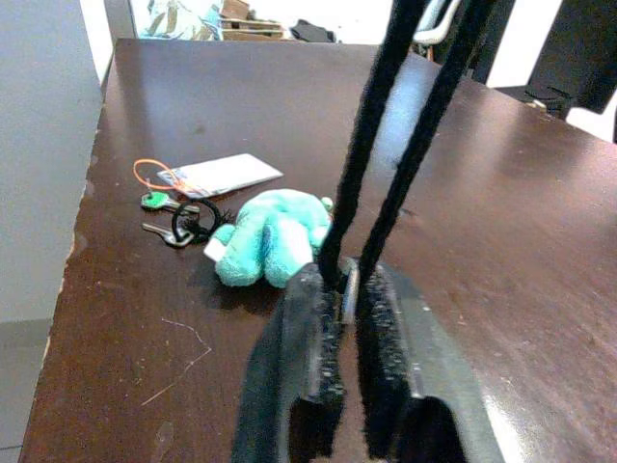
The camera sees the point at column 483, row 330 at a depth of 0.246 metres.
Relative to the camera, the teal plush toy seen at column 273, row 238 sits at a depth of 0.251 metres.
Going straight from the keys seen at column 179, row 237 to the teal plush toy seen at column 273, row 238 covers 0.085 metres.
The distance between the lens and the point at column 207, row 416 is 0.190 metres.
